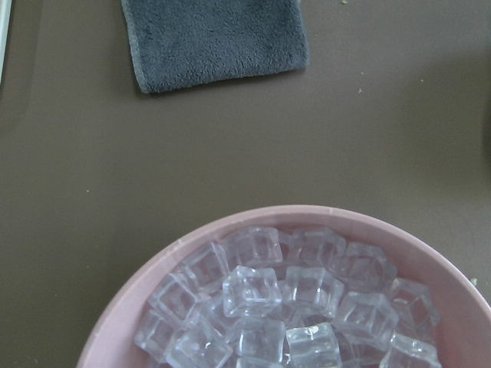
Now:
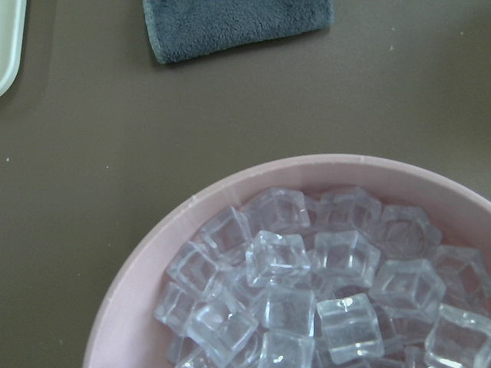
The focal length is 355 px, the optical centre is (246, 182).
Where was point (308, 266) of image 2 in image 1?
[280, 299]
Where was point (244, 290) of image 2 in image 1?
[220, 319]
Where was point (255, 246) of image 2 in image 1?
[231, 278]
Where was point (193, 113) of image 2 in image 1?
[174, 142]
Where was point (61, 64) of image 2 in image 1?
[44, 87]
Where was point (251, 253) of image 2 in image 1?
[227, 284]
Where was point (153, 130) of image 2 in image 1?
[135, 156]
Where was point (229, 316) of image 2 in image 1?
[207, 345]
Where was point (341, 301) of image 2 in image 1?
[308, 329]
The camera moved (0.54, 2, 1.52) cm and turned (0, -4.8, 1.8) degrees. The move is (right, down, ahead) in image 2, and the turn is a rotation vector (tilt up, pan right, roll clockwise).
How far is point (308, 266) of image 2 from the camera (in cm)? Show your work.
Same point in image 1: (280, 299)
Lens distortion: small
With the camera's turn undone = (280, 299) rotated by (0, 4.8, -1.8) degrees = (314, 299)
Parallax in y = 299 - 266 = 33 px
Pixels from centre = 299 - 182 = 117 px
Depth = (focal length * move down - pixels from centre * move ahead) / parallax = (355 * 2 - 117 * 1.52) / 33 = (710 - 177.84) / 33 = 532.16 / 33 = 16.1 cm
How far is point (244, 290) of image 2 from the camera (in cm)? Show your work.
Same point in image 1: (220, 319)
Lens distortion: small
With the camera's turn undone = (220, 319) rotated by (0, 4.8, -1.8) degrees = (254, 319)
Parallax in y = 319 - 290 = 29 px
Pixels from centre = 319 - 182 = 137 px
Depth = (focal length * move down - pixels from centre * move ahead) / parallax = (355 * 2 - 137 * 1.52) / 29 = (710 - 208.24) / 29 = 501.76 / 29 = 17.3 cm
